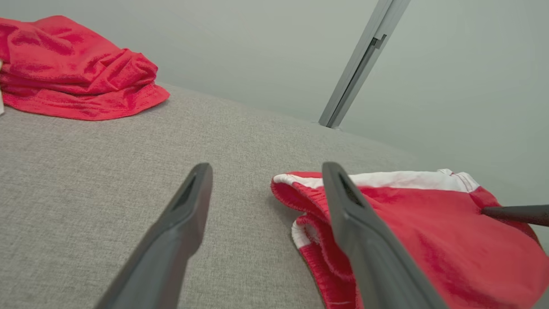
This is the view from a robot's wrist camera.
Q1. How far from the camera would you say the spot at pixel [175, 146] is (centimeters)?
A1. 26.7 centimeters

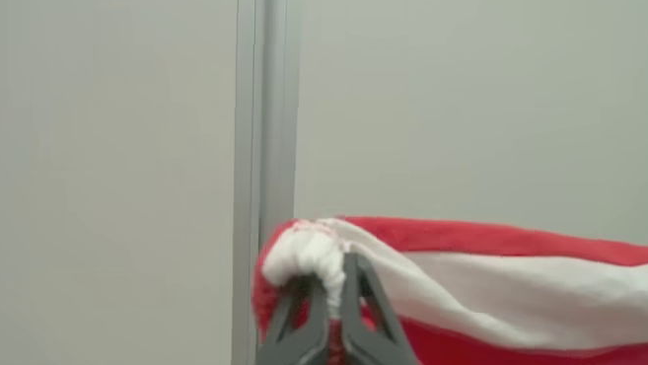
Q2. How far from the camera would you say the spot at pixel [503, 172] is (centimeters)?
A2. 66.4 centimeters

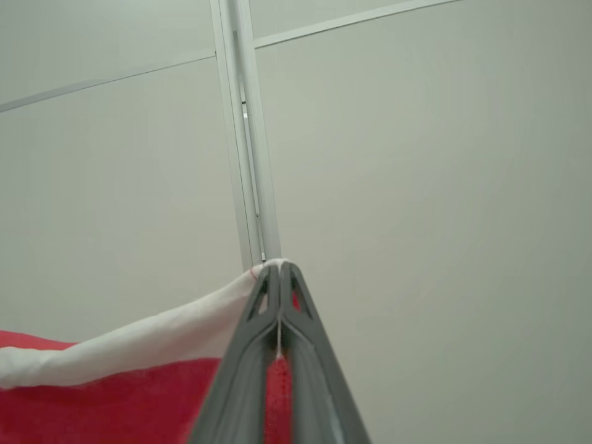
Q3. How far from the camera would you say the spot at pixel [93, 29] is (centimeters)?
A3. 56.0 centimeters

